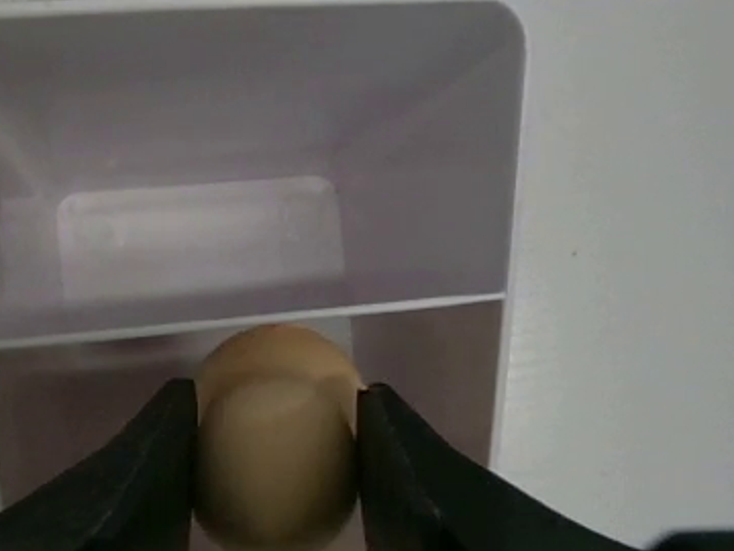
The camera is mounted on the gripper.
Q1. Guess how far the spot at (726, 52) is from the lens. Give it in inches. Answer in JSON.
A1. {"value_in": 11.8}

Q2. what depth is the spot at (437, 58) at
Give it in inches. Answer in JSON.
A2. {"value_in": 5.8}

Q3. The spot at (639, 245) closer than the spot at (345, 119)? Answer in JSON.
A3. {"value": false}

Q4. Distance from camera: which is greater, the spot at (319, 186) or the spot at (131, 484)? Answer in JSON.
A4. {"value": "spot at (319, 186)"}

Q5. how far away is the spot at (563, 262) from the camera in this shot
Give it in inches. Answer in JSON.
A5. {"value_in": 10.9}

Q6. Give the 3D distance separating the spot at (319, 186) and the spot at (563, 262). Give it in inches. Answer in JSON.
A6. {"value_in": 3.4}

